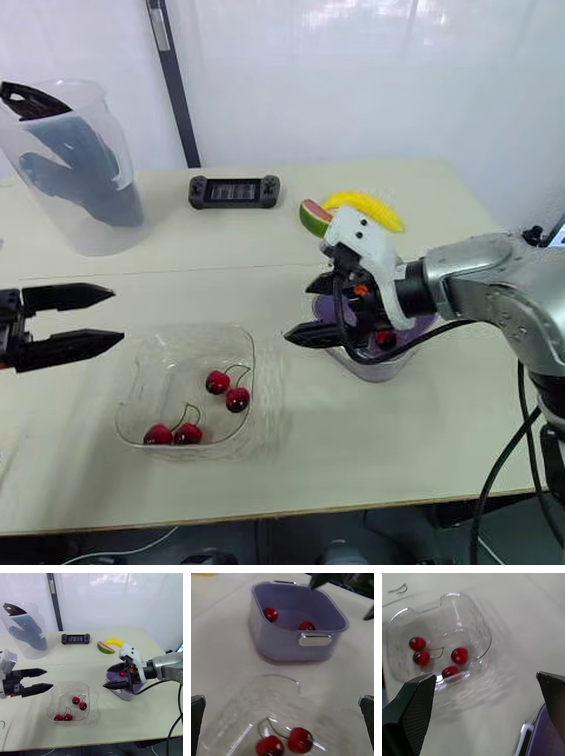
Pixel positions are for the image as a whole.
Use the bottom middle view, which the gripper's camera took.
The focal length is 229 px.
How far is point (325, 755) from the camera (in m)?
0.28
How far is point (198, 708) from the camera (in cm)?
9.0
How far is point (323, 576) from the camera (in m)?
0.25
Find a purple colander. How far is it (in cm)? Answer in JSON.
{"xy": [276, 642], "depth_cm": 33.8}
